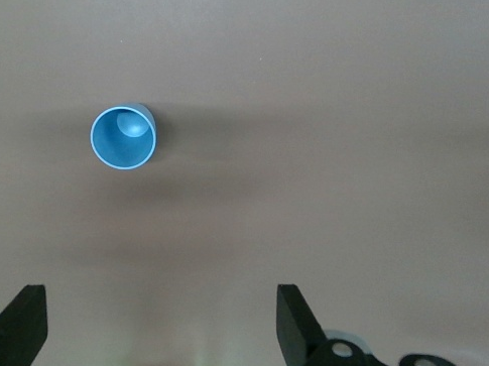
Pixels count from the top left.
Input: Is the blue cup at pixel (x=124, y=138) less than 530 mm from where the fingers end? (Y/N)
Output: Y
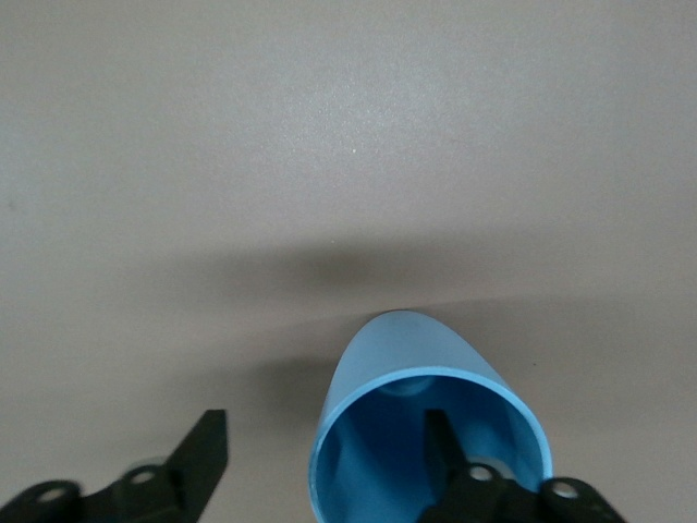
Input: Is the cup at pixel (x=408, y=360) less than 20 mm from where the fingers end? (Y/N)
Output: N
